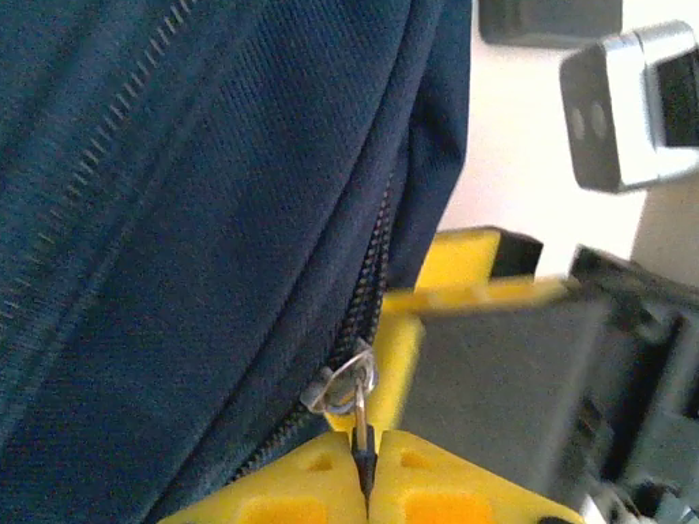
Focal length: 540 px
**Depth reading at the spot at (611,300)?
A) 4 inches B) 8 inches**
A) 4 inches

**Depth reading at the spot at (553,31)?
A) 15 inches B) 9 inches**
B) 9 inches

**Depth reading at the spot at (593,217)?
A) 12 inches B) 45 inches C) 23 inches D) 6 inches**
A) 12 inches

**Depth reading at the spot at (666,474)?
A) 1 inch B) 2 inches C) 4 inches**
C) 4 inches

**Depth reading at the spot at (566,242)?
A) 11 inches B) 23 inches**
A) 11 inches

